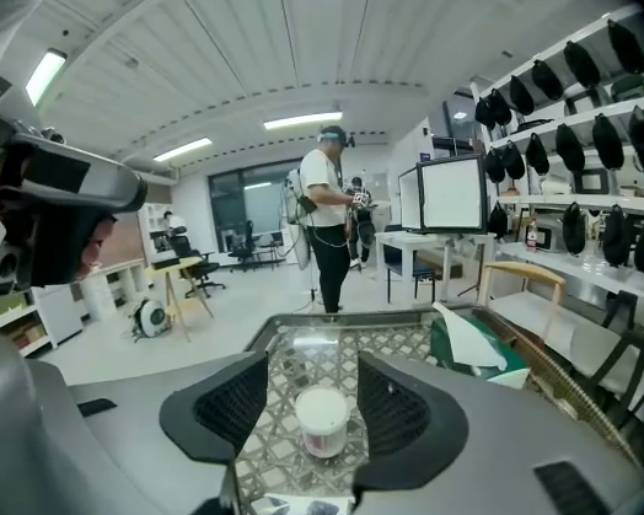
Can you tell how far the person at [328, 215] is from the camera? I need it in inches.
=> 51.7 in
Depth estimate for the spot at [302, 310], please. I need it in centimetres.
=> 192.7 cm
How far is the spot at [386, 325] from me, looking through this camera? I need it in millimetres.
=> 438 mm
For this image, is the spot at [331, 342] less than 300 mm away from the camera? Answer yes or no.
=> no
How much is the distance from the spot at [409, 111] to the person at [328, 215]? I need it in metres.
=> 3.149 m
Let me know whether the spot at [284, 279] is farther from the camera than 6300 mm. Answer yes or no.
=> no
